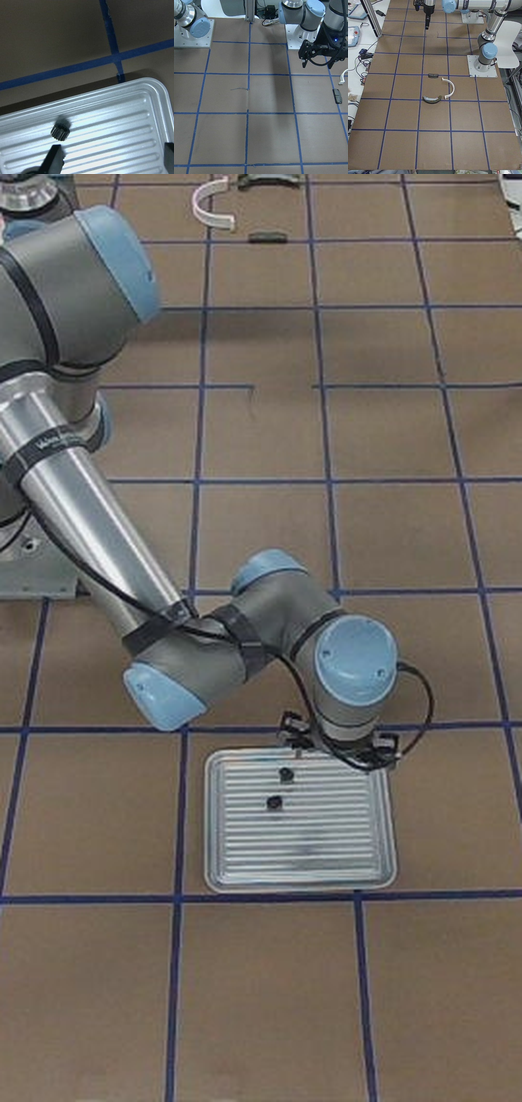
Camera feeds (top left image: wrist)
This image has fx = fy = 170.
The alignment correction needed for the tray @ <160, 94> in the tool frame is 6.5 cm to the right and 4.3 cm up.
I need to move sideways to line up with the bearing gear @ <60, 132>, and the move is 6.0 cm to the left.
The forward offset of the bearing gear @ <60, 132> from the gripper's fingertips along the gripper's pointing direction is 4.8 cm.
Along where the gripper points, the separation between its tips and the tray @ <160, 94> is 5.8 cm.
